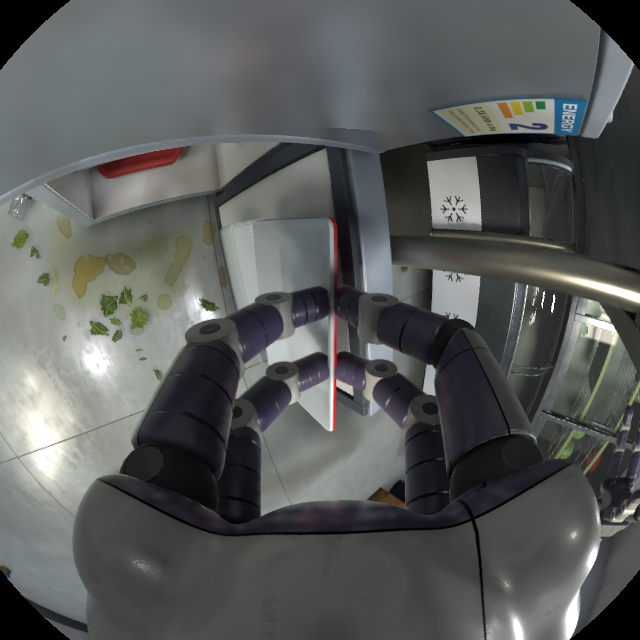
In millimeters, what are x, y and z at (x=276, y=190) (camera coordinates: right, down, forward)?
(-56, -168, 283)

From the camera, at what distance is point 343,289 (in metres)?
0.174

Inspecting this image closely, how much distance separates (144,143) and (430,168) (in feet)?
3.562

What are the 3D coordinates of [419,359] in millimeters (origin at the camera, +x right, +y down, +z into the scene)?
(54, 21, 124)

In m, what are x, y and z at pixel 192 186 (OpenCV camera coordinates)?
(-0.272, -0.285, 0.419)

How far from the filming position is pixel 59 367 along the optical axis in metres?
0.328

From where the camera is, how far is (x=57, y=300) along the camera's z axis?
31.1 cm

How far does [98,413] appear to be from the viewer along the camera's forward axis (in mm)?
405

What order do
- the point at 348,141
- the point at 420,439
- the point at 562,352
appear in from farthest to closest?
the point at 562,352 > the point at 348,141 > the point at 420,439

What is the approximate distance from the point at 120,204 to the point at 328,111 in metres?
0.479

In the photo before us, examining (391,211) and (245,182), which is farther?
(391,211)

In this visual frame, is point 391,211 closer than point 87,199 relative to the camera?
No

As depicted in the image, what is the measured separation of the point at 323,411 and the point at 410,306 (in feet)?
0.527

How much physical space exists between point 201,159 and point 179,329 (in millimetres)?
400

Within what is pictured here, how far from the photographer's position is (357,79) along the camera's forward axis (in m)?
0.064

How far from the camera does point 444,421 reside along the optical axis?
72mm

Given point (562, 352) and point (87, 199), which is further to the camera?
point (562, 352)

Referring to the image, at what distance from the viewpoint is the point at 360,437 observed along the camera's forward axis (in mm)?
1167

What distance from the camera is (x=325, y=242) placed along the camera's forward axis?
6.94 inches

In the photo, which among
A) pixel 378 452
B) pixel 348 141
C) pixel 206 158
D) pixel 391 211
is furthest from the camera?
pixel 378 452

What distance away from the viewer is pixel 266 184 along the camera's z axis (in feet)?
0.970

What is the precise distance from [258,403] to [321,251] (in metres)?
0.127

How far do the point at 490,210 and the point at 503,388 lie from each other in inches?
38.26
